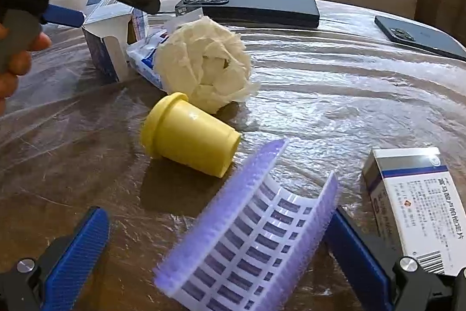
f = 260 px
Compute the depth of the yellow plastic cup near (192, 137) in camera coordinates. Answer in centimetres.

Estimated at 12.1 centimetres.

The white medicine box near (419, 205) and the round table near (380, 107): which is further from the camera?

the round table

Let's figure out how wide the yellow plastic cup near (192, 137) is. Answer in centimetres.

About 2.8 centimetres across.

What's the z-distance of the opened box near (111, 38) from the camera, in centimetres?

17.0 centimetres or so.

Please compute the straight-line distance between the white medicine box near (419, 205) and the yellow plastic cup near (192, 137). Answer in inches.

Looks like 4.5 inches.

